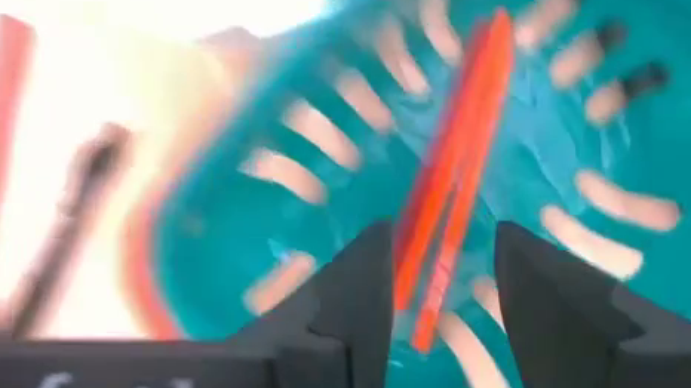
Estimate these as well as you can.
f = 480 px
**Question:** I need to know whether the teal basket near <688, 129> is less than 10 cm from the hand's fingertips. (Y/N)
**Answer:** N

